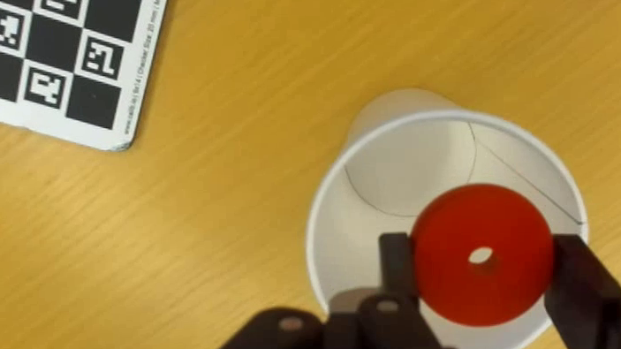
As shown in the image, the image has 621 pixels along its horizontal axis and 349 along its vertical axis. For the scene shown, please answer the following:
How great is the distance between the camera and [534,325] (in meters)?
0.209

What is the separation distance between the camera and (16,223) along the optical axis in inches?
12.56

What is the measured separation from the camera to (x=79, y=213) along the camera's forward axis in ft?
1.037

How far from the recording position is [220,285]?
0.327 m

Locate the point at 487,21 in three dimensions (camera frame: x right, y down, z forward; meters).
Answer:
(0.078, -0.067, 0.280)

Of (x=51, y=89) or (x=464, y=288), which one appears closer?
(x=464, y=288)

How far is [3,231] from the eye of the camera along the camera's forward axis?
0.321 m

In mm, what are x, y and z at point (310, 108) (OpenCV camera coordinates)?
(0, -30, 296)

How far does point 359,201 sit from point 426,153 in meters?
0.039

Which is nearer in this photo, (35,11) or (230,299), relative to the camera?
(35,11)

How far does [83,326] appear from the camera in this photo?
337 mm

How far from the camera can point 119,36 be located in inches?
11.06

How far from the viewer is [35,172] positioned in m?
0.310

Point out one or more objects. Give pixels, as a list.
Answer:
- orange ring [481,294]

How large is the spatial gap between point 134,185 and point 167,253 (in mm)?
37

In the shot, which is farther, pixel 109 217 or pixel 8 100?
pixel 109 217

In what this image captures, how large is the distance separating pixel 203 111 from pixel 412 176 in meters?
0.100

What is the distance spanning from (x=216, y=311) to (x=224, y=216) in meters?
0.053
